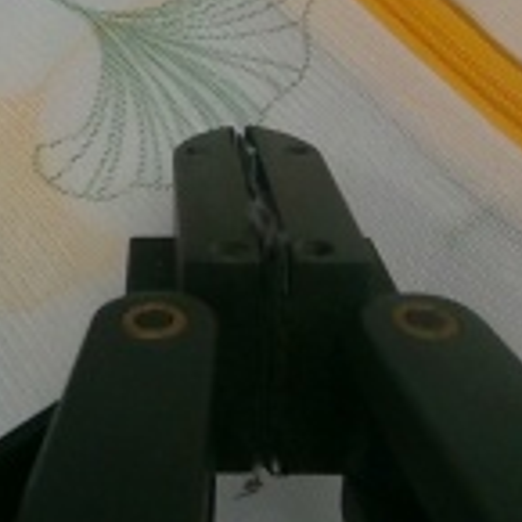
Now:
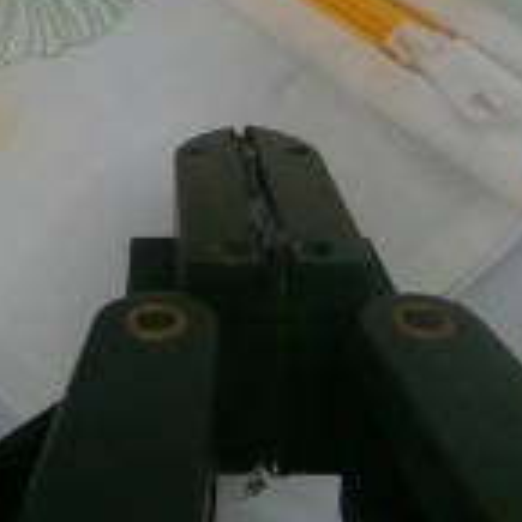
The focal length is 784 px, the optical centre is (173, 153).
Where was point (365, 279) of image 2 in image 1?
on the gripper
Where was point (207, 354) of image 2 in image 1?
on the gripper
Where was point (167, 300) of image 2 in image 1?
on the gripper
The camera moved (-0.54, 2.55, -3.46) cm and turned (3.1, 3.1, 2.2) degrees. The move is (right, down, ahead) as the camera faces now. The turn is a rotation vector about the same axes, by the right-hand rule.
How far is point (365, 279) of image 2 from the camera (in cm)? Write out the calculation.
In image 1: it moves with the camera, so can't triangulate
Depth ≈ 7.6 cm
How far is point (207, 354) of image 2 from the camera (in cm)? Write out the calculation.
In image 1: it moves with the camera, so can't triangulate
Depth ≈ 6.7 cm
